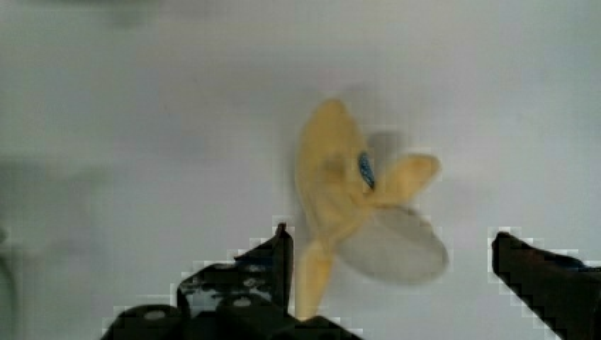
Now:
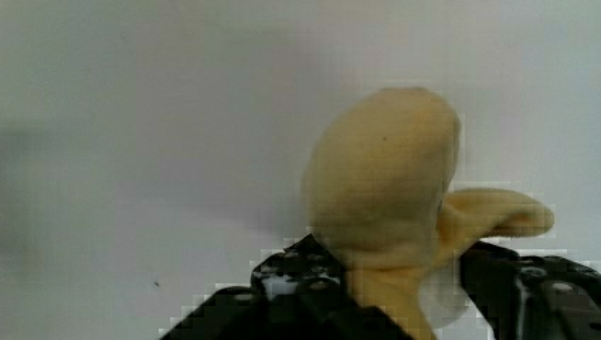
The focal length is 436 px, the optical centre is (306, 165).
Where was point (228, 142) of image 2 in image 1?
[276, 140]
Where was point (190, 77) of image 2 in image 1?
[247, 99]
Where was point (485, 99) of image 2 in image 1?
[440, 96]
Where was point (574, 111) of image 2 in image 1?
[498, 98]
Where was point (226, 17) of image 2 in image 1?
[266, 58]
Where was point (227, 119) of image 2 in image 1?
[274, 125]
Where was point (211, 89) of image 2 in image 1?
[261, 107]
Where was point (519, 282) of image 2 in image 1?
on the gripper
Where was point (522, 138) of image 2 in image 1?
[465, 119]
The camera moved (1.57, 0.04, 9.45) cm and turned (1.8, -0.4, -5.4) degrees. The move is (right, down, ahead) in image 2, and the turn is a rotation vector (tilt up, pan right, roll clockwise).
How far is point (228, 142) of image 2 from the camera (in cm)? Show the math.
In image 1: (276, 140)
Lens distortion: small
Corrected for the turn = (276, 140) rotated by (-1.8, 0.4, 5.4) degrees = (281, 151)
Parallax in x = 281 - 228 = 53 px
Pixels from centre = 281 - 306 = -25 px
Depth = (focal length * move right - pixels from centre * move ahead) / parallax = (436 * 1.57 - (-25) * 9.45) / 53 = (684.52 - (-236.25)) / 53 = 920.77 / 53 = 17.4 cm
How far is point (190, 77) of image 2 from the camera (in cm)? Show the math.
In image 1: (247, 99)
Lens distortion: small
Corrected for the turn = (247, 99) rotated by (-1.8, 0.4, 5.4) degrees = (256, 108)
Parallax in x = 256 - 190 = 66 px
Pixels from centre = 256 - 306 = -50 px
Depth = (focal length * move right - pixels from centre * move ahead) / parallax = (436 * 1.57 - (-50) * 9.45) / 66 = (684.52 - (-472.5)) / 66 = 1157.02 / 66 = 17.5 cm
